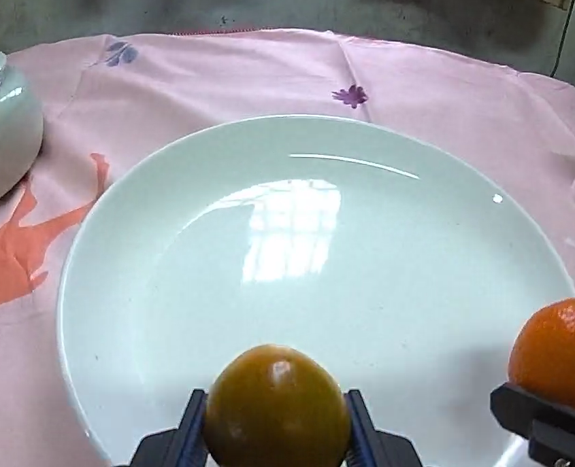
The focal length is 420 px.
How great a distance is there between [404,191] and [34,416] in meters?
0.238

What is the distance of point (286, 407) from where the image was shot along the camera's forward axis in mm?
91

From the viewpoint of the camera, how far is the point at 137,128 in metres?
0.283

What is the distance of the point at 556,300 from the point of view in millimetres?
191

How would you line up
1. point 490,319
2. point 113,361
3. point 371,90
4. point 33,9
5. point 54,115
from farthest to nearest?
point 33,9 > point 371,90 > point 54,115 > point 490,319 > point 113,361

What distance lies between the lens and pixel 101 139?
0.273 metres

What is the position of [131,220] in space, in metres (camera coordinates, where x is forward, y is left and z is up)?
(0.201, 0.078, 0.008)

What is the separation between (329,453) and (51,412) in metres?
0.126

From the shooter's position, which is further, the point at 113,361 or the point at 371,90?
the point at 371,90

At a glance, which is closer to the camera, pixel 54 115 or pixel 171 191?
pixel 171 191

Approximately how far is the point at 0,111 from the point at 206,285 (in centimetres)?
17.5

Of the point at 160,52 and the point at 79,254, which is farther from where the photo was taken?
the point at 160,52

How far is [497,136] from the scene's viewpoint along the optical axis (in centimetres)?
34.2

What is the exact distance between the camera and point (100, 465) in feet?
0.439

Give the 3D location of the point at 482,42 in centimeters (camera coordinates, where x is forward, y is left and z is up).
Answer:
(88.8, -48.0, 49.2)

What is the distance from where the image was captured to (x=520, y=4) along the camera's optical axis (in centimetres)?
79.8

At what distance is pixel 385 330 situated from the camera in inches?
7.57

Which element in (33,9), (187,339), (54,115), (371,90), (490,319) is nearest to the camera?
(187,339)

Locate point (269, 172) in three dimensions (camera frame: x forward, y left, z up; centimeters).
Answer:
(25.2, 1.0, 3.7)

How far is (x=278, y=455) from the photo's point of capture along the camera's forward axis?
0.087m

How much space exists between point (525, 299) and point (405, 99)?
21.7cm

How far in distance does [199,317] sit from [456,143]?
0.822ft

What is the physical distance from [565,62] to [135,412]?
4.039ft
